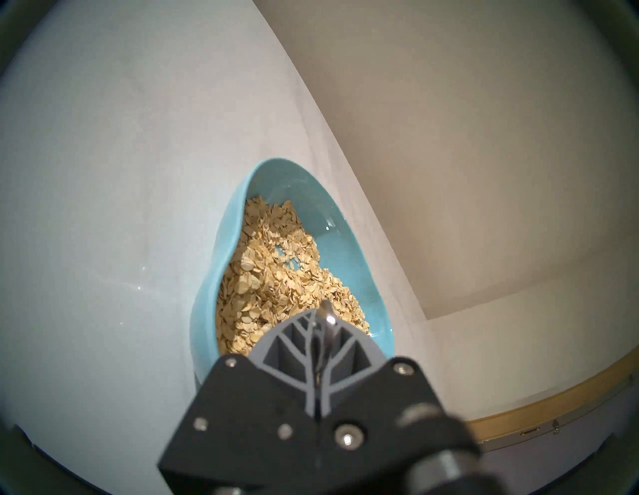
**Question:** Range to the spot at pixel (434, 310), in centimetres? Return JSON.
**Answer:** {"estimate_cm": 132.1}

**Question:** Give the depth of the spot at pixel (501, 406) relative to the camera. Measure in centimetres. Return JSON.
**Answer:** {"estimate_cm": 86.3}

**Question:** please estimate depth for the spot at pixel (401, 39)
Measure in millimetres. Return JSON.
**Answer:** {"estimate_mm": 654}

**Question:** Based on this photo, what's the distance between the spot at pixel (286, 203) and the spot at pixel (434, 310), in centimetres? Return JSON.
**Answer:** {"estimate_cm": 134.9}

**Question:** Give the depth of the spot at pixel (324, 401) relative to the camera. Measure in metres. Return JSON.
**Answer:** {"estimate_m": 0.062}

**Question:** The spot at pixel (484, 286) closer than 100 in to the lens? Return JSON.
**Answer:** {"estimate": true}

